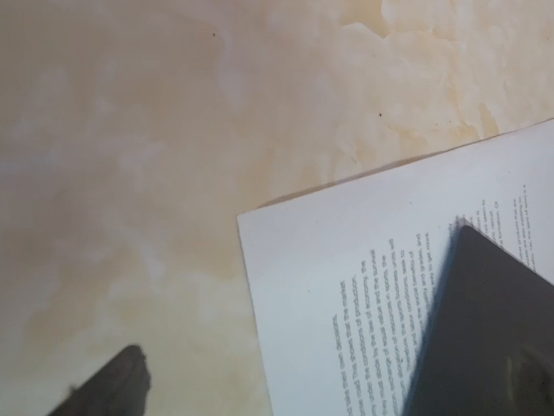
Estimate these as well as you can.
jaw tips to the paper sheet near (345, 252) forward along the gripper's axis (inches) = 2.9
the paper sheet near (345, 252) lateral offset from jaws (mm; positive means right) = +11
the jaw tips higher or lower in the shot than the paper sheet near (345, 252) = lower
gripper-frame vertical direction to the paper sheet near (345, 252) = down
